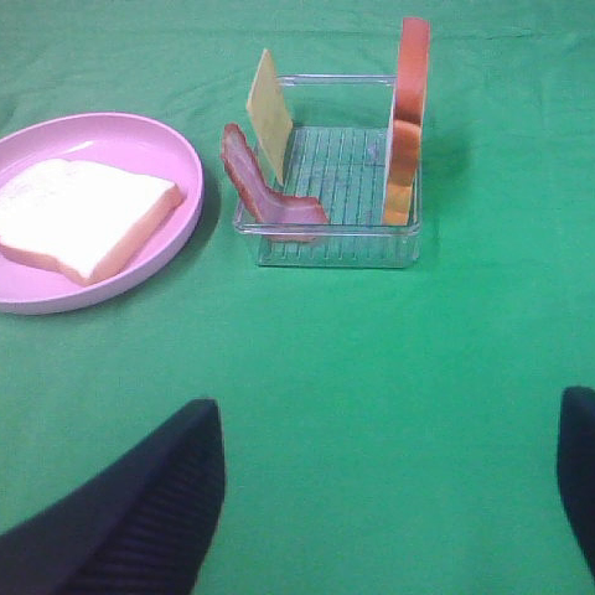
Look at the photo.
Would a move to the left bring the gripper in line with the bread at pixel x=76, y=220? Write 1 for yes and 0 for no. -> 1
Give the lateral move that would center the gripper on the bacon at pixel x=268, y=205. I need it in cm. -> left: 8.3 centimeters
